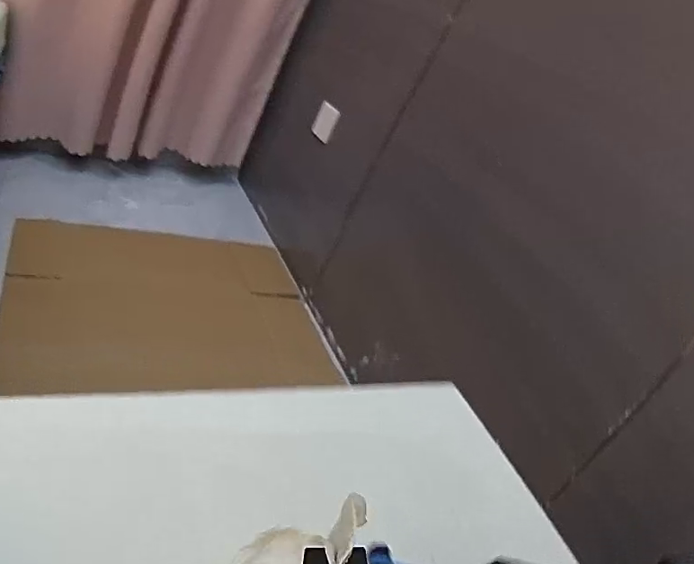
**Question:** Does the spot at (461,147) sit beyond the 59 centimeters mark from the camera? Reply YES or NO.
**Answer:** YES

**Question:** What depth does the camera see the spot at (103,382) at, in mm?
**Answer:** 842

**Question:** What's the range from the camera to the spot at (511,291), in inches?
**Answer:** 32

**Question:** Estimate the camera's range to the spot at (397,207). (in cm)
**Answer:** 107

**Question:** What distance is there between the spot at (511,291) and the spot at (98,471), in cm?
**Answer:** 69

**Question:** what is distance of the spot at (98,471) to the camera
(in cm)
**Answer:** 22

